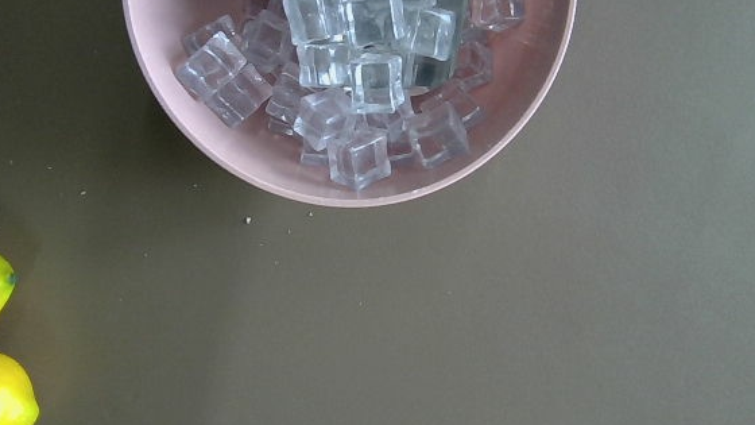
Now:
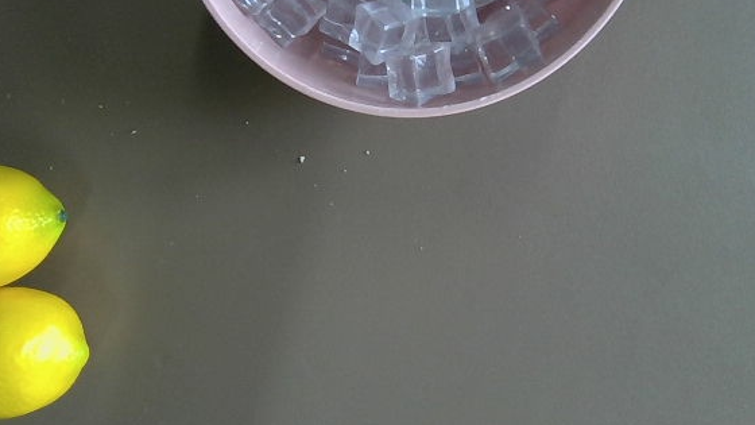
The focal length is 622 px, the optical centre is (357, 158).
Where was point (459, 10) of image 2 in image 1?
[394, 107]
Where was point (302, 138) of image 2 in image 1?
[249, 200]
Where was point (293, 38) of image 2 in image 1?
[240, 119]
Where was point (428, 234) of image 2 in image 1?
[366, 290]
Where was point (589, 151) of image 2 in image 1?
[513, 214]
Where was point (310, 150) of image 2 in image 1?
[256, 212]
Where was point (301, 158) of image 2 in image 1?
[247, 219]
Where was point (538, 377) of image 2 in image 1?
[466, 419]
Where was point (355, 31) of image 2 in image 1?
[299, 117]
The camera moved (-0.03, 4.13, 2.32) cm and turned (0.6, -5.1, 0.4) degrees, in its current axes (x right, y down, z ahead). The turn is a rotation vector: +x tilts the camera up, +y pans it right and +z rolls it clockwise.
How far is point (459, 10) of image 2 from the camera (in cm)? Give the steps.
In image 1: (394, 107)
Lens distortion: small
With the camera's turn undone = (394, 107) rotated by (-0.6, 5.1, -0.4) degrees = (450, 113)
Parallax in y = 113 - 10 = 103 px
Pixels from centre = 113 - 158 = -45 px
Depth = (focal length * move down - pixels from centre * move ahead) / parallax = (622 * 4.13 - (-45) * 2.32) / 103 = (2568.86 - (-104.4)) / 103 = 2673.26 / 103 = 26.0 cm
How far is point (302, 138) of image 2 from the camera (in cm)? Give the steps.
In image 1: (249, 200)
Lens distortion: small
With the camera's turn undone = (249, 200) rotated by (-0.6, 5.1, -0.4) degrees = (306, 207)
Parallax in y = 207 - 138 = 69 px
Pixels from centre = 207 - 158 = 49 px
Depth = (focal length * move down - pixels from centre * move ahead) / parallax = (622 * 4.13 - 49 * 2.32) / 69 = (2568.86 - 113.68) / 69 = 2455.18 / 69 = 35.6 cm
